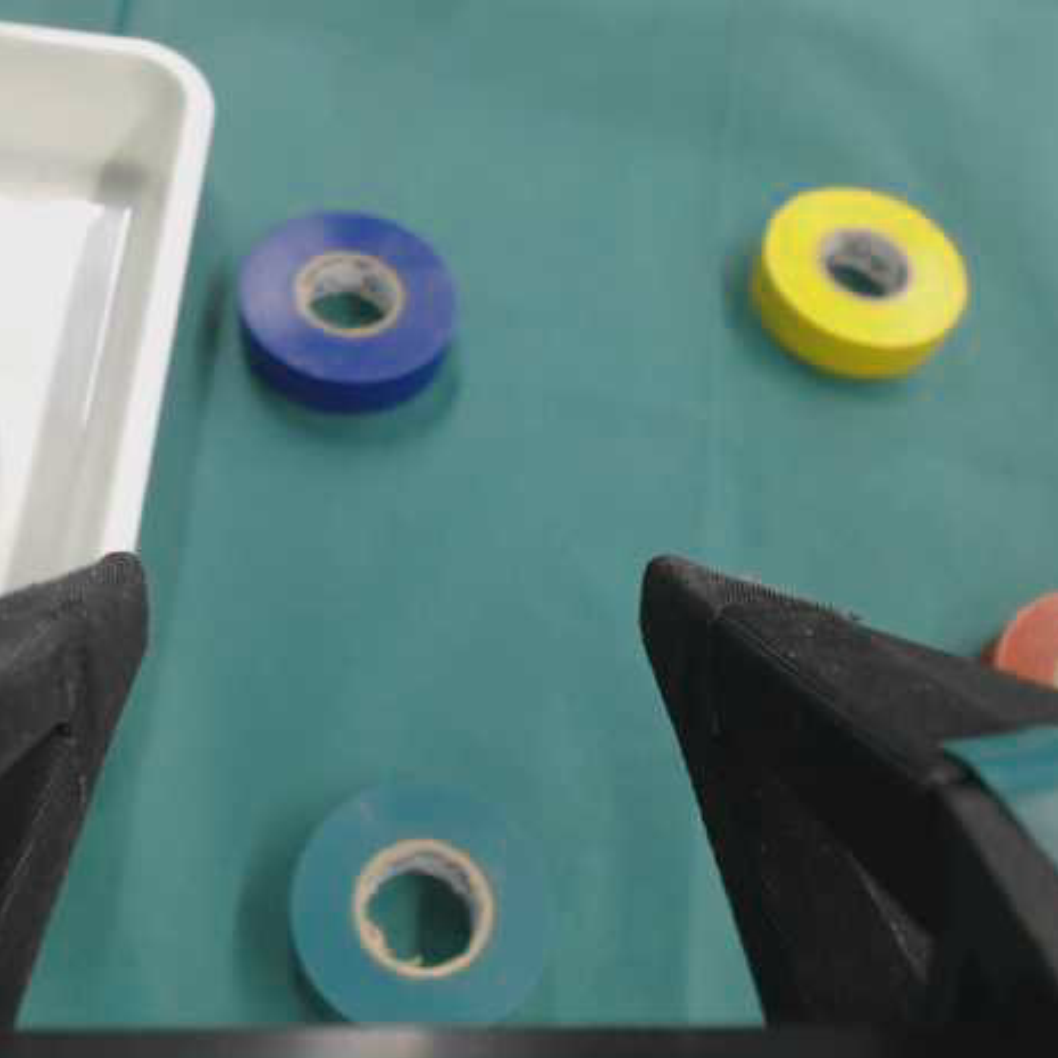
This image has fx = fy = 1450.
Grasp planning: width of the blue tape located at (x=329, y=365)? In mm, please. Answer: 72 mm.
